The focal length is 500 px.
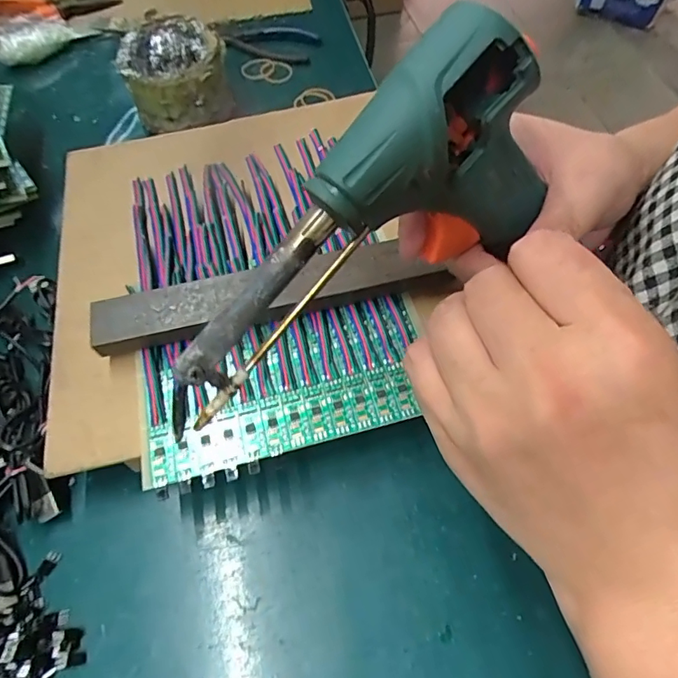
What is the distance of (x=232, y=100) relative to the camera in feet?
1.470

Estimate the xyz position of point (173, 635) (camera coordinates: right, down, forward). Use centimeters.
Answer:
(-8.3, 14.9, 25.2)

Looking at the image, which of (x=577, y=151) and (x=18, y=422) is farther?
(x=18, y=422)

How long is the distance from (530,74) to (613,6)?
253.6 centimetres

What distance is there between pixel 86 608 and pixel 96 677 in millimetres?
32

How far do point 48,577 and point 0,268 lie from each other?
21.9cm

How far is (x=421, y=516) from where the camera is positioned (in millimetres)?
275

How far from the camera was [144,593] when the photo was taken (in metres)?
0.261

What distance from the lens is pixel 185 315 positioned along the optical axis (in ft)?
0.916

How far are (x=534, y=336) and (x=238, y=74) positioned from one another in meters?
0.449

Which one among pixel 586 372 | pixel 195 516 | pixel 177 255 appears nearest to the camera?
pixel 586 372

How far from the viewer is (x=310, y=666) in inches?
9.50

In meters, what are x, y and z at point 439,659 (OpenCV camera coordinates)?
(0.048, 0.154, 0.240)

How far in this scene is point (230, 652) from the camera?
24.7 centimetres

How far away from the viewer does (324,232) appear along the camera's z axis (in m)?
0.186

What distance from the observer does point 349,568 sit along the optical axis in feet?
0.866

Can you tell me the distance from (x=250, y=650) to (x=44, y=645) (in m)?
0.101

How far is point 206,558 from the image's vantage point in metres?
0.269

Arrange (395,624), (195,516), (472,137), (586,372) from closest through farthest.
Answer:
1. (586,372)
2. (472,137)
3. (395,624)
4. (195,516)

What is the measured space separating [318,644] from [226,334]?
16.5 cm

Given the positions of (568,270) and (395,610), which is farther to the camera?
(395,610)

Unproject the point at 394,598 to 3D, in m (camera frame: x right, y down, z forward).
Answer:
(0.028, 0.133, 0.255)
